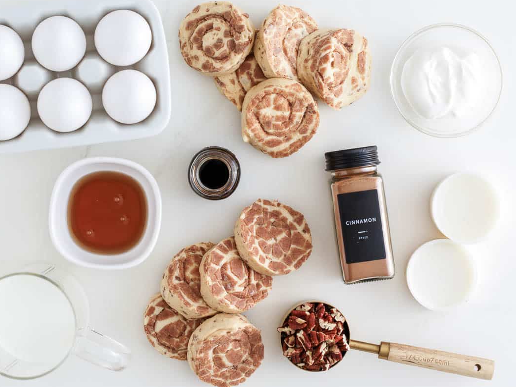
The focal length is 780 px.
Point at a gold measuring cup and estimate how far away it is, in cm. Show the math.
Location: (416, 354)
Endpoints: (282, 319), (493, 374)
Span in pixels = sqrt((493 - 282)**2 + (374 - 319)**2) = 218 px
Actual span ~ 18.0 cm
Distance from the camera = focal length * actual span / span in pixels = 780 * 18.0 / 218 = 64.4 cm
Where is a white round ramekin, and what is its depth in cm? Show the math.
Location: (62, 213)
Endpoints: (49, 213), (161, 213)
Span in pixels = 161 - 49 = 112 px
Actual span ~ 9.0 cm
Distance from the camera = focal length * actual span / span in pixels = 780 * 9.0 / 112 = 62.7 cm
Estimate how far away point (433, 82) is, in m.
0.648
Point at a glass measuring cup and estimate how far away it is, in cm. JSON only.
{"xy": [36, 323], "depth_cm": 61.8}
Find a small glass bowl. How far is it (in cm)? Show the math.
Location: (445, 39)
Endpoints: (425, 132), (462, 25)
Span in pixels = sqrt((462 - 425)**2 + (132 - 25)**2) = 113 px
Actual span ~ 9.6 cm
Distance from the camera = focal length * actual span / span in pixels = 780 * 9.6 / 113 = 66.3 cm
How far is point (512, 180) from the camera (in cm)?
67.3
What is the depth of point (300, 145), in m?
0.649
